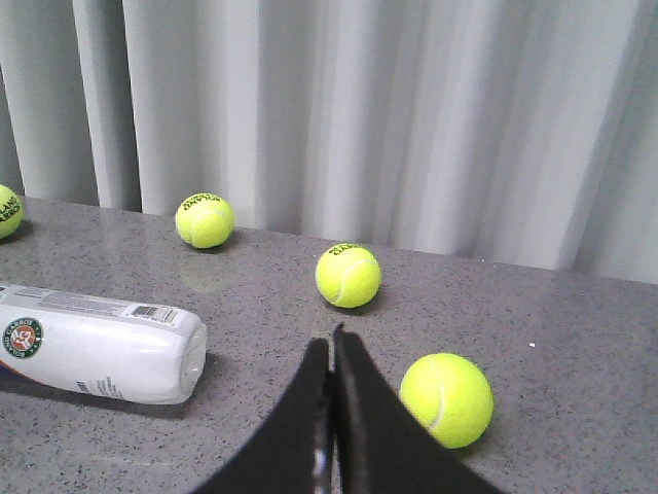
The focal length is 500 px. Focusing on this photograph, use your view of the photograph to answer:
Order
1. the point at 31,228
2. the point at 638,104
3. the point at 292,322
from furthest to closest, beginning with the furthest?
1. the point at 31,228
2. the point at 638,104
3. the point at 292,322

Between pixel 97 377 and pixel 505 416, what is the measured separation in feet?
1.03

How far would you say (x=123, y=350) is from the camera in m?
0.36

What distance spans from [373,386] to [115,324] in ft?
1.07

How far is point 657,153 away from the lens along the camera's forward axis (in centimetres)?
60.2

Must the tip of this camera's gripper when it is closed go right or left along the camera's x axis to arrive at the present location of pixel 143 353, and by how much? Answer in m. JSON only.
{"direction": "left", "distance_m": 0.132}

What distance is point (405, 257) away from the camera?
647mm

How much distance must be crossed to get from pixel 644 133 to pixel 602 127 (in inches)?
2.99

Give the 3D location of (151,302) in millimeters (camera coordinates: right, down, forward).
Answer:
(-178, 68, 519)

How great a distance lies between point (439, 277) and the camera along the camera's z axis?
60.9 cm

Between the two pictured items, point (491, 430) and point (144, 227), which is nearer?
point (491, 430)

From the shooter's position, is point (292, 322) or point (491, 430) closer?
point (491, 430)

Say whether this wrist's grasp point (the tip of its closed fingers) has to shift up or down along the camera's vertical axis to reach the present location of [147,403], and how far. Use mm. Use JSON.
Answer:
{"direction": "down", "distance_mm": 93}

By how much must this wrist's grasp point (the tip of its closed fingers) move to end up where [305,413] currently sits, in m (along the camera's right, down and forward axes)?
(-0.006, -0.003, -0.035)

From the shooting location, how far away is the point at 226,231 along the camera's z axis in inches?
24.19

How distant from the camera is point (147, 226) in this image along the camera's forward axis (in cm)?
66.8

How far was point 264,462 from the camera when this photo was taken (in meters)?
0.07

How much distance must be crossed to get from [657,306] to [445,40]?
390mm

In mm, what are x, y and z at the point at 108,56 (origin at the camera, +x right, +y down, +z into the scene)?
(-267, -220, 627)

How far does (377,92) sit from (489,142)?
15.2 centimetres

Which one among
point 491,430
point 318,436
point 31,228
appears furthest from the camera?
point 31,228

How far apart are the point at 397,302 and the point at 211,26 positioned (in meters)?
0.39

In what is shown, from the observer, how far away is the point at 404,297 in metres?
0.56

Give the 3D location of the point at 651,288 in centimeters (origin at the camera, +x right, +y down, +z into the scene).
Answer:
(39.7, 6.5, 62.3)

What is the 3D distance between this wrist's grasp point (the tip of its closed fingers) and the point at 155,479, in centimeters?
28.2

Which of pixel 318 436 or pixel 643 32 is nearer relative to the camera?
pixel 318 436

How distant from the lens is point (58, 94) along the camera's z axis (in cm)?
67.4
